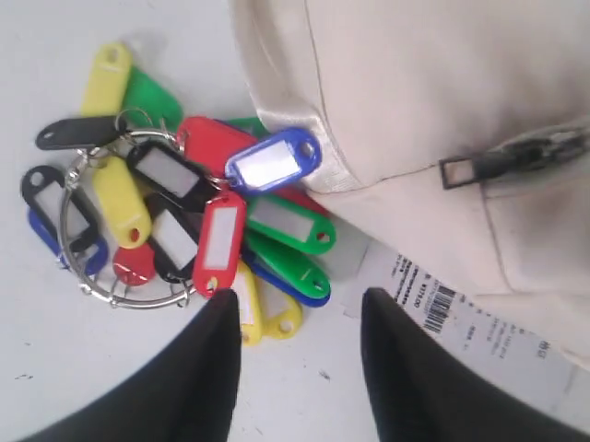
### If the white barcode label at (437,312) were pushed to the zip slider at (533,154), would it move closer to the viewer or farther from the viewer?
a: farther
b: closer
b

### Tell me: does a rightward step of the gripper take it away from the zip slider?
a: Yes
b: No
b

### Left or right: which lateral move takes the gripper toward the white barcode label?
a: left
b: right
b

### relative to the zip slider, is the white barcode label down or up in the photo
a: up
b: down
b

